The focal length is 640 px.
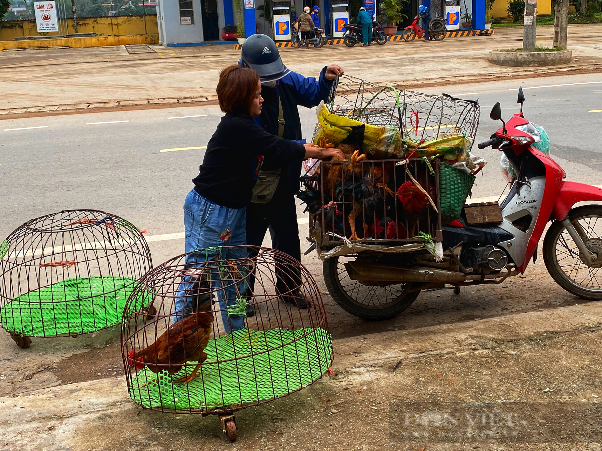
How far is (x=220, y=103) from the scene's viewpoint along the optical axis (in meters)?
3.47

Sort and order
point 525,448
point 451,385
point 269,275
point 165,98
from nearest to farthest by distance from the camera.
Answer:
1. point 525,448
2. point 451,385
3. point 269,275
4. point 165,98

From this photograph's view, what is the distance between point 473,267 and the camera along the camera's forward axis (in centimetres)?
394

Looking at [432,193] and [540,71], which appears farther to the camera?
[540,71]

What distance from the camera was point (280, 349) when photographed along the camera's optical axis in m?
3.47

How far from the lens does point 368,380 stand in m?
3.03

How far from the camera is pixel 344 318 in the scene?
430 centimetres

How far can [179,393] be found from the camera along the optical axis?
3047 mm

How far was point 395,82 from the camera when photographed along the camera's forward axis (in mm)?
14970

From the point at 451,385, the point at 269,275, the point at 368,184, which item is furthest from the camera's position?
the point at 269,275

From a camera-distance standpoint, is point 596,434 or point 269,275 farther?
point 269,275

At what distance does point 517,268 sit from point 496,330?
26.0 inches

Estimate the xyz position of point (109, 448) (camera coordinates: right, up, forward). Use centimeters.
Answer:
(-78, -91, 262)

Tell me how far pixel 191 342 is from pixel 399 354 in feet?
3.50

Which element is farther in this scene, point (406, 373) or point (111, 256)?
point (111, 256)

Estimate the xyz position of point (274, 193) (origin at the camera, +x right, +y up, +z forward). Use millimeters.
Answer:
(-163, 193, 3902)

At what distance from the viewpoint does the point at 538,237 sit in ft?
13.2

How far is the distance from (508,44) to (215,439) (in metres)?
22.4

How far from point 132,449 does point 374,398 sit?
105 centimetres

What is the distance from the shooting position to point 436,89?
1387 cm

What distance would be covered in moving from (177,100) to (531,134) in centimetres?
1058

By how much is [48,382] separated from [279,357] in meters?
1.36

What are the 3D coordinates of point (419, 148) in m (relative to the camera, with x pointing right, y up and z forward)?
(0.64, 0.42, 3.48)
